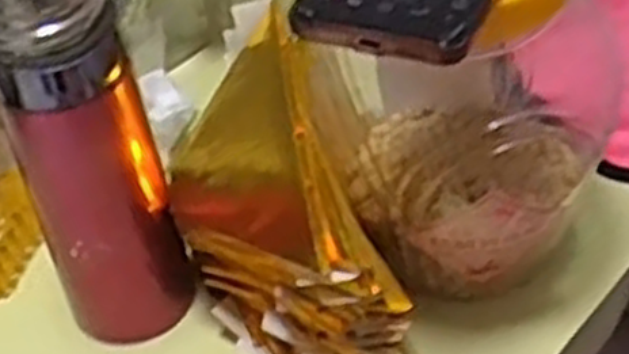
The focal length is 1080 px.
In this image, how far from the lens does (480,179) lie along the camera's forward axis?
56.0cm

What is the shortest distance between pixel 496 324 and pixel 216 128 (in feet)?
0.590

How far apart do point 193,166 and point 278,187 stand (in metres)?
0.067

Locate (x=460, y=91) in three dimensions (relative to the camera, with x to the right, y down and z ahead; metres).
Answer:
(0.085, -0.050, 0.628)

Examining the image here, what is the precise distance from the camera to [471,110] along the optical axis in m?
0.629

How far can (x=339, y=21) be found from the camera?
42.9 centimetres

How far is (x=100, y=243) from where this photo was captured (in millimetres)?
524

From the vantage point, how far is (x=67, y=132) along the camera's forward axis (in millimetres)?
489

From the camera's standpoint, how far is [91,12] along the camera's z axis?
0.465 meters

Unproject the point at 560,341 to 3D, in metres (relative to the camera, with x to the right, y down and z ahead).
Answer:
(0.130, 0.087, 0.567)

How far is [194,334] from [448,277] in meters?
0.137

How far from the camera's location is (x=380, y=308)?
0.508m

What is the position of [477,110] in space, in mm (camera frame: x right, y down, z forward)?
(95, -39, 628)

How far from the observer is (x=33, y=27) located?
459mm

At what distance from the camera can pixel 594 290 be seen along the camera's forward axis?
0.583 m
